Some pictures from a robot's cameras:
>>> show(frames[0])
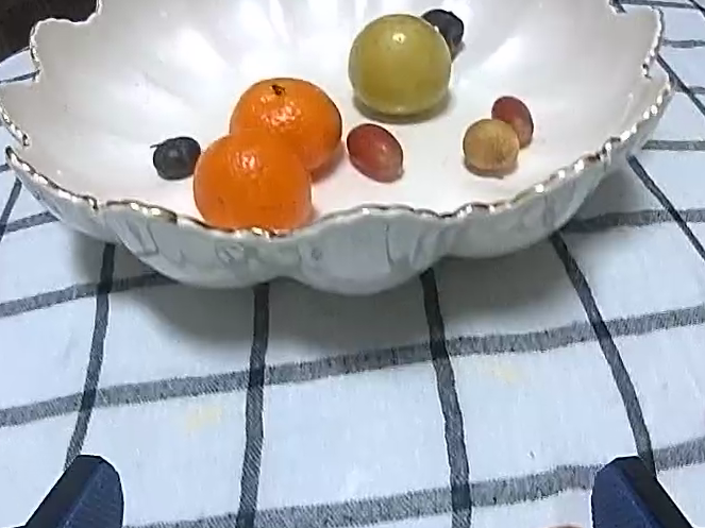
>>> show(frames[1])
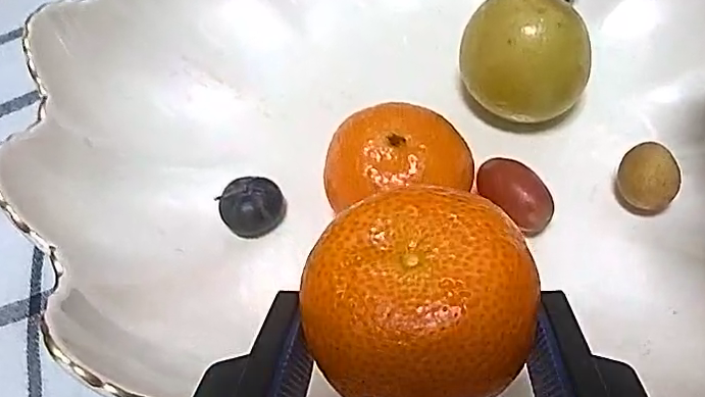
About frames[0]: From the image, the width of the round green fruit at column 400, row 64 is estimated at five centimetres.
